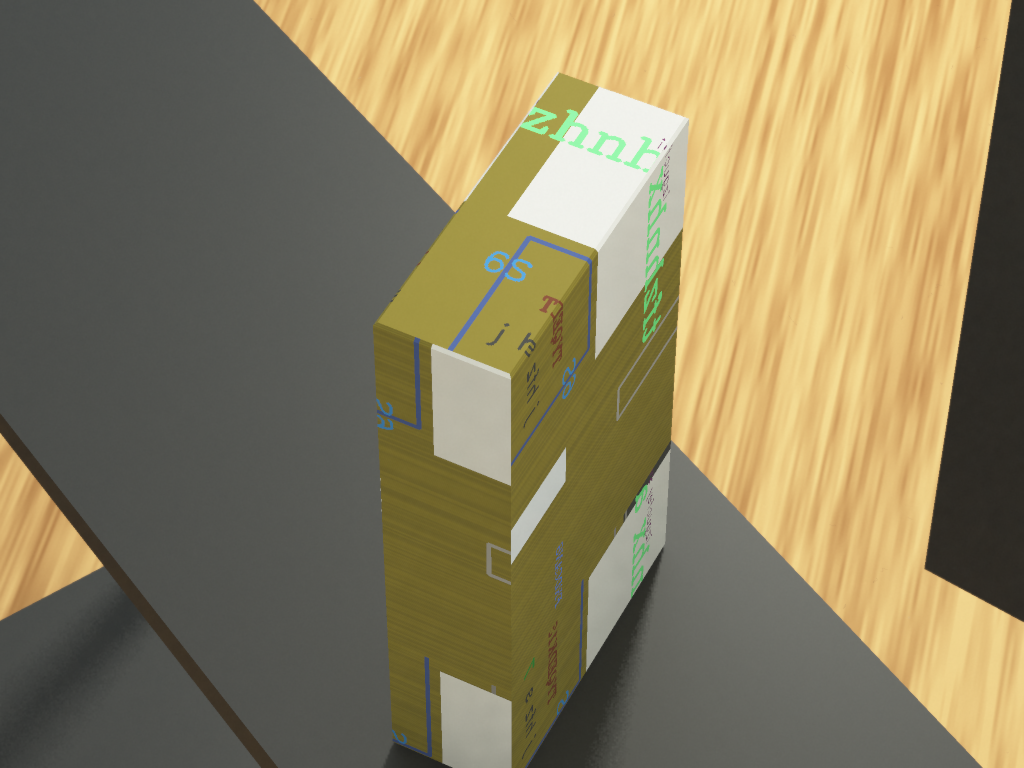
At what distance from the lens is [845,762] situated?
88.3 cm

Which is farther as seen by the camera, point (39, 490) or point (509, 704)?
point (39, 490)

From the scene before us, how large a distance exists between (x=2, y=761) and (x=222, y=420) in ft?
1.117

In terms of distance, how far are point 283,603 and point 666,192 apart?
18.3cm

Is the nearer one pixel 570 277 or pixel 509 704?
pixel 570 277

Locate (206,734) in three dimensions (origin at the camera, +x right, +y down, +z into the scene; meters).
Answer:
(-0.116, 0.133, 1.263)

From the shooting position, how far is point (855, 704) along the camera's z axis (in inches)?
35.25

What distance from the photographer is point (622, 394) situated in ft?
2.746

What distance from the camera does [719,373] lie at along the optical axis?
1397 mm

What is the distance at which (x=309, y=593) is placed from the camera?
920 mm

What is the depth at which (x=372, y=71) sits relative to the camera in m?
1.516

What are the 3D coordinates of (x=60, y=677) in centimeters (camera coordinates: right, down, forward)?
(-17.4, 11.3, 128.0)

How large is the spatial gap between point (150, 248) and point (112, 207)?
0.070 feet

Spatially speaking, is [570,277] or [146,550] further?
[146,550]

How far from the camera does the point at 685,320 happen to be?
1416 millimetres

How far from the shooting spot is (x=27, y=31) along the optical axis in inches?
42.01

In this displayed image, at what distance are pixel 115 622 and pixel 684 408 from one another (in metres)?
0.256
